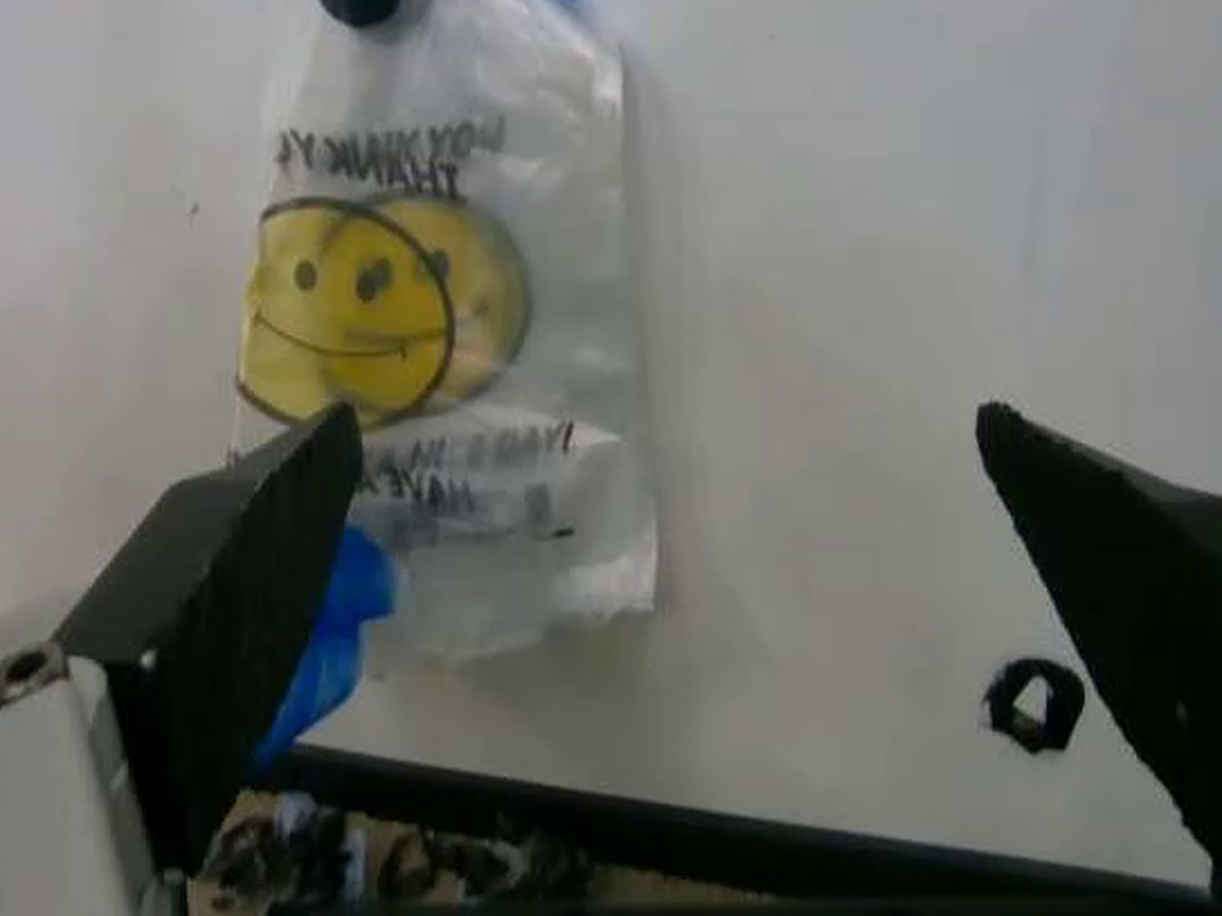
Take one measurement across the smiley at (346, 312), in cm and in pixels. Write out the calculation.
Physical size ≈ 13.1 cm
Endpoints: (245, 303), (453, 323)
Size in pixels = √((453 − 245)² + (323 − 303)²) = 209 px
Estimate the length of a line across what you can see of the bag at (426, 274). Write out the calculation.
Physical size ≈ 24.2 cm
Endpoints: (248, 288), (627, 260)
Size in pixels = √((627 − 248)² + (288 − 260)²) = 380 px
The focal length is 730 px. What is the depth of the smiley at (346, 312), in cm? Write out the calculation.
Distance from the camera = focal length × physical size / size in pixels = 730 × 13.1 / 209 = 45.8 cm
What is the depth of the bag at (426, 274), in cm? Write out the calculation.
Distance from the camera = focal length × physical size / size in pixels = 730 × 24.2 / 380 = 46.5 cm
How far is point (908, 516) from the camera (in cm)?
48.1
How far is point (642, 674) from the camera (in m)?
0.57
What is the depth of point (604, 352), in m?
0.50
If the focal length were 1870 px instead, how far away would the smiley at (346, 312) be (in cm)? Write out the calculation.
Distance from the camera = focal length × physical size / size in pixels = 1870 × 13.1 / 209 = 117.2 cm
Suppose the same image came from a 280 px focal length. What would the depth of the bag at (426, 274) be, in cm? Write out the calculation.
Distance from the camera = focal length × physical size / size in pixels = 280 × 24.2 / 380 = 17.8 cm
